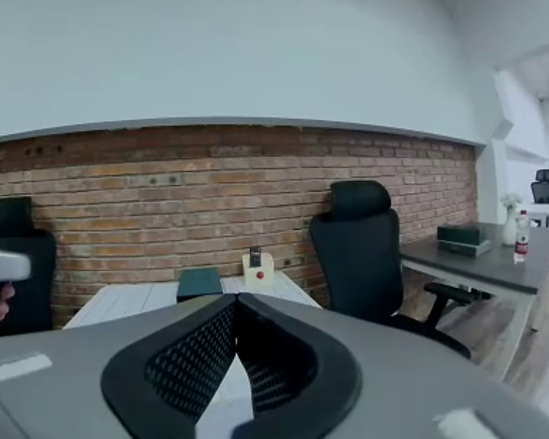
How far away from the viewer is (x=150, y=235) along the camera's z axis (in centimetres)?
80.1

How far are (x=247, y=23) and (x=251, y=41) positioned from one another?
110 millimetres

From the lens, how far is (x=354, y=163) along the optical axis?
1.112m

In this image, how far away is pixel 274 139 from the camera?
94.7 centimetres

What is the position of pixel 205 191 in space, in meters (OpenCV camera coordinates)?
(-0.291, -0.117, 0.863)

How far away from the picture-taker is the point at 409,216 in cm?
129.7

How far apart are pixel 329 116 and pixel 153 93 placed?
2.450 feet

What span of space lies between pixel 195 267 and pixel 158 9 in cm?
117.1

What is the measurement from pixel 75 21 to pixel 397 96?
1678 mm

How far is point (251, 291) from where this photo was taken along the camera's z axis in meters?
0.810

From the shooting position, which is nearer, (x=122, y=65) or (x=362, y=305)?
(x=122, y=65)

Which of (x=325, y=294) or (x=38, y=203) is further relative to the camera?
(x=325, y=294)

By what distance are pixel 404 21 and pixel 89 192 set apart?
7.283 feet

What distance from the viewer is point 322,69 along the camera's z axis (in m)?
0.860

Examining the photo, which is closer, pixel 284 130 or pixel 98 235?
pixel 98 235

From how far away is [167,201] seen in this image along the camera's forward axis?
81.2 cm

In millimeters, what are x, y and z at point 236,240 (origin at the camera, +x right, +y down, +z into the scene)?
(-165, 95, 930)

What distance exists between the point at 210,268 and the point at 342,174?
78.7 centimetres

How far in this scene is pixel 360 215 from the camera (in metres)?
1.002

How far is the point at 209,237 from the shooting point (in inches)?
34.98

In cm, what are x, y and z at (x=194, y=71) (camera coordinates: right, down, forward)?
(-29.8, -57.6, 66.8)
